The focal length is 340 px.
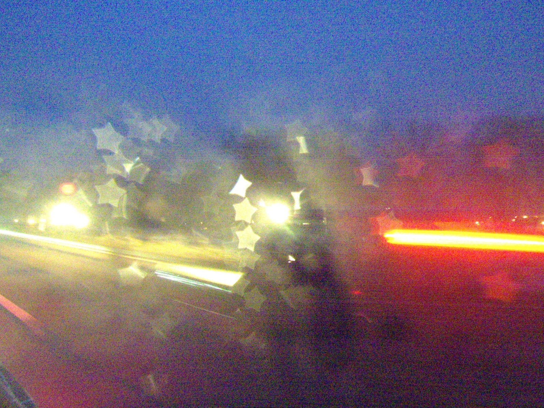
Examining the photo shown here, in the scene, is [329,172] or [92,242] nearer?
[92,242]

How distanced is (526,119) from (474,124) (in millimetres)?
10689

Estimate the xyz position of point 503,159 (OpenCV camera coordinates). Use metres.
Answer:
(30.92, -5.76, 45.71)

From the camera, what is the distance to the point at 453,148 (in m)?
57.2

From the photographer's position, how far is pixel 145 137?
3010mm

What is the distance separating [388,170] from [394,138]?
5.30 metres

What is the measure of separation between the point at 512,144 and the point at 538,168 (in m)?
4.11

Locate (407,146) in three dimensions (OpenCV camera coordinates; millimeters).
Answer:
(20283, -8466, 51021)

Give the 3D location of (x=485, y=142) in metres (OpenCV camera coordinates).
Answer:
(34.64, -9.76, 55.52)

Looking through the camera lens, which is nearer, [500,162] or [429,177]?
[500,162]

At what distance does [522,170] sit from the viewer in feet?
141

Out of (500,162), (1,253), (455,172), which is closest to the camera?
(1,253)

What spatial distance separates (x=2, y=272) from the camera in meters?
8.28

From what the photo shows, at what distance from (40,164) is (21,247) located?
5402 millimetres

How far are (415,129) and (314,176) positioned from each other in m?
21.2

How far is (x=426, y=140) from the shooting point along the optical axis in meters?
55.9

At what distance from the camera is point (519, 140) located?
43.6 meters

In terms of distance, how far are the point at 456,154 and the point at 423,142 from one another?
233 inches

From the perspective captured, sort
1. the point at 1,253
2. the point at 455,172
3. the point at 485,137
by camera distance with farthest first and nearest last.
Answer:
the point at 485,137, the point at 455,172, the point at 1,253

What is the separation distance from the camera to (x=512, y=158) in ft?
147

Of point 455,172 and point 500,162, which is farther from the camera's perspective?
point 455,172

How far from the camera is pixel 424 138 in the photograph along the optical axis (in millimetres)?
55891

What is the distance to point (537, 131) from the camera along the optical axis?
4639 centimetres
